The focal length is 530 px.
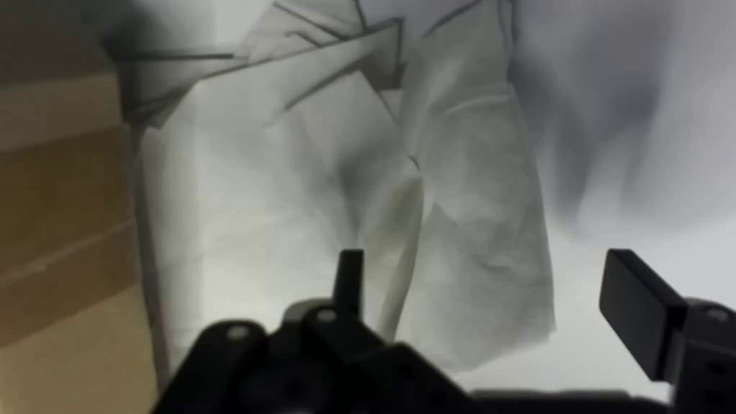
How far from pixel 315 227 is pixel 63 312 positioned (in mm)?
72

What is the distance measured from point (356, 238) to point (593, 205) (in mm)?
87

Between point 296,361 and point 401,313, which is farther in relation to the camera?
point 401,313

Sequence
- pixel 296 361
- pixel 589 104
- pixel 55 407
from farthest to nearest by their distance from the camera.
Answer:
pixel 589 104 → pixel 55 407 → pixel 296 361

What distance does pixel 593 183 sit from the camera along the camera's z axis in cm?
18.2

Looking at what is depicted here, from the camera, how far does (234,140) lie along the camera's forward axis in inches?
6.19

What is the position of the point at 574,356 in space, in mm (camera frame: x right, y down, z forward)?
(88, 64, 222)

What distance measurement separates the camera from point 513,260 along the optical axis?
0.489 ft

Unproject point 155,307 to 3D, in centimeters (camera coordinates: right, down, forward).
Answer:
(-7.2, 3.4, 18.2)

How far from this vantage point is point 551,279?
0.146 metres

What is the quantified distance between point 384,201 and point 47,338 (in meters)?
0.096

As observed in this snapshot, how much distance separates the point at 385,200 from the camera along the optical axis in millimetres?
162

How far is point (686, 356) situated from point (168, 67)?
147 millimetres

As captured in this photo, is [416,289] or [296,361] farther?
[416,289]

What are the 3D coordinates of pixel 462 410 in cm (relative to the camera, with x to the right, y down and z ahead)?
(1.5, 3.2, 8.1)

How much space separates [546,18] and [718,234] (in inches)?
4.35

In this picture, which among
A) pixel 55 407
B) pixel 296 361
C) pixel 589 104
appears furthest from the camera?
pixel 589 104

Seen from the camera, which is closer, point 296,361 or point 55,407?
point 296,361

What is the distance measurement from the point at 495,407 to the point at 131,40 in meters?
0.138

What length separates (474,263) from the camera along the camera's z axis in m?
0.154

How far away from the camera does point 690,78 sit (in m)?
0.165

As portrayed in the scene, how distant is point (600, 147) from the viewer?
0.578ft

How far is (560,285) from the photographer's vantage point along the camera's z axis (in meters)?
0.204
